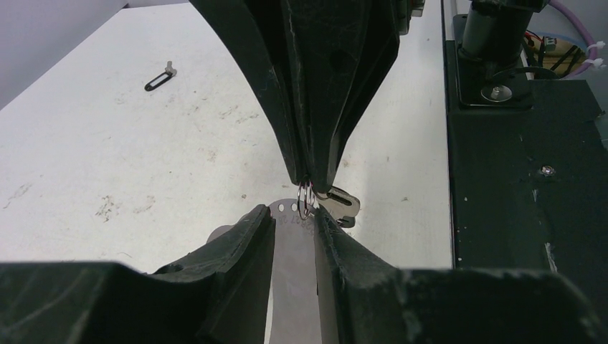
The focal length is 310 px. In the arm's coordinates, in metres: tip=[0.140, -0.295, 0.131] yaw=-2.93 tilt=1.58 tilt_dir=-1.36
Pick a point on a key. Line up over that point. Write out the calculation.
Key: pixel (340, 203)
Spot straight below the gripper: (298, 231)
Gap right in the picture: about 0.024 m
Gap up in the picture: about 0.014 m
Picture right, in the arm's axes = (cos(yaw), sin(yaw)) = (cos(-2.93), sin(-2.93)) = (-0.978, -0.210)
Picture up, in the arm's axes = (-sin(yaw), cos(yaw)) = (0.210, -0.978)
Move = gap right * picture right + gap up * picture up = 0.024 * (-0.978, -0.210) + 0.014 * (0.210, -0.978) = (-0.021, -0.019) m
New position = tip + move = (0.140, -0.295) + (-0.021, -0.019) = (0.119, -0.314) m
Distance to move = sqrt((-0.021)^2 + (-0.019)^2) = 0.028 m
Lined up before the move (within 0.02 m)? 0.028 >= 0.02, so no
